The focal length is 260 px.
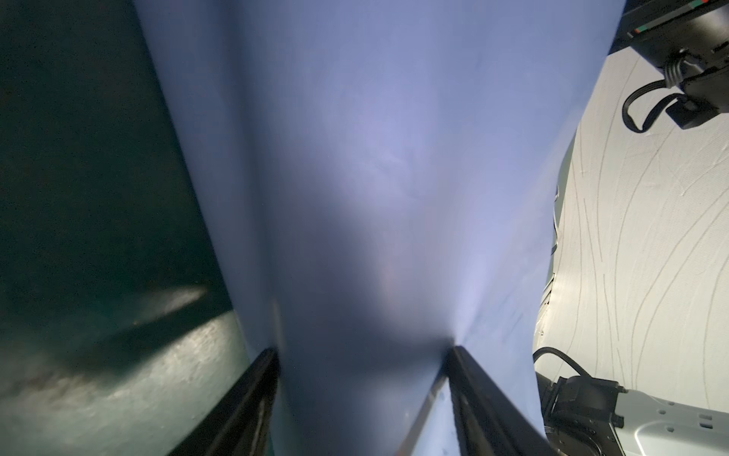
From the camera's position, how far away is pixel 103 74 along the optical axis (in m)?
0.074

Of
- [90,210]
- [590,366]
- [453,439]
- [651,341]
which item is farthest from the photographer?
[590,366]

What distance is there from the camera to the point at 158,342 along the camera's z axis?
9.6cm

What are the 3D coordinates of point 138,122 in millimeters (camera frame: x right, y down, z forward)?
(-71, -29, 81)

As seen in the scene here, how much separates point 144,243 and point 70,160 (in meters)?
0.029

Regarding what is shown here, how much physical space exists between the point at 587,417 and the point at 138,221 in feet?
1.599

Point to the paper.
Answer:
[375, 158]

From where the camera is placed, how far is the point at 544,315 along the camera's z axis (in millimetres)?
643

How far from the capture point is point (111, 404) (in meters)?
0.090

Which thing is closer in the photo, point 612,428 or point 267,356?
point 267,356

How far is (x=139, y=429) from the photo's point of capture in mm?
97

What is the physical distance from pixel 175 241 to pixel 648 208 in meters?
0.692

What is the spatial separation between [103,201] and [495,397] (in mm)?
127

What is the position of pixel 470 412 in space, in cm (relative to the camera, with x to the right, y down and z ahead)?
(3.3, 5.4, 7.7)

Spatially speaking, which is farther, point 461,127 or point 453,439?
point 453,439

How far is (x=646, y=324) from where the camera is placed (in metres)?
0.523

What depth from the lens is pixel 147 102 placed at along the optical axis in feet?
0.267

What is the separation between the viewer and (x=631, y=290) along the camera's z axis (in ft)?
1.695
